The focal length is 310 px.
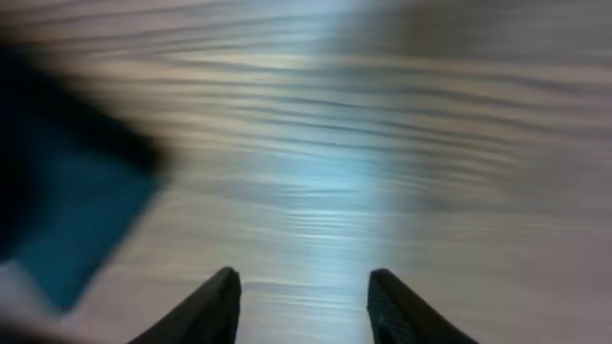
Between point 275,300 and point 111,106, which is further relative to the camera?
point 275,300

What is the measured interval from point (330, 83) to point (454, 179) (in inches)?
3.08

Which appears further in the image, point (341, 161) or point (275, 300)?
point (275, 300)

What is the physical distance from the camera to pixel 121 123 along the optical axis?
17.5 centimetres

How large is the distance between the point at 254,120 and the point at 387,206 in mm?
86

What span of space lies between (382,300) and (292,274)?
15.4 centimetres

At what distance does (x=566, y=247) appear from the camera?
164 mm

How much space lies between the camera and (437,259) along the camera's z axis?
0.188 meters

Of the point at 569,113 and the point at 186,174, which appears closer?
the point at 569,113

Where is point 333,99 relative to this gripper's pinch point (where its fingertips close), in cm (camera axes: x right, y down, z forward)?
(1.4, -6.7, 4.8)

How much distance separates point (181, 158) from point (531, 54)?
0.175 metres

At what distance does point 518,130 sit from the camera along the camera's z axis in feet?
0.440

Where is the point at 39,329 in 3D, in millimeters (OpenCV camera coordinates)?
(-339, 204, 396)

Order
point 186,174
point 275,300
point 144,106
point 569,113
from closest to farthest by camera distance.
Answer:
point 569,113 < point 144,106 < point 186,174 < point 275,300

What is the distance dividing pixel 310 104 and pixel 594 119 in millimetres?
118

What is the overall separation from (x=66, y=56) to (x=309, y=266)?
186mm

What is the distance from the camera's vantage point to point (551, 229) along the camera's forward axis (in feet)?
0.525

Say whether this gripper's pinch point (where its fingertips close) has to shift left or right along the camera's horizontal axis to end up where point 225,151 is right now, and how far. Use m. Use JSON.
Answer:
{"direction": "left", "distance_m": 0.043}

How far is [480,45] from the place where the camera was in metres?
0.118

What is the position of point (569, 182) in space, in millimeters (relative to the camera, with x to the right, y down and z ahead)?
(124, 5, 143)

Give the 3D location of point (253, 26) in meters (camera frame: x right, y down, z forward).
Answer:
(-0.021, -0.061, 0.131)

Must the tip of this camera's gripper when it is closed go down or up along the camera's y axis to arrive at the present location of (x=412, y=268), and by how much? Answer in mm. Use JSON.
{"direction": "down", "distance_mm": 27}

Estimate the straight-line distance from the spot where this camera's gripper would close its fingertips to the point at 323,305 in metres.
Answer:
0.161

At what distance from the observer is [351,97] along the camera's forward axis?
0.140 meters

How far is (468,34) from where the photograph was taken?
11.7 centimetres

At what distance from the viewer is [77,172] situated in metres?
0.180

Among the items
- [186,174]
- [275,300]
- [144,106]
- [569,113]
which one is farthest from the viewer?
[275,300]
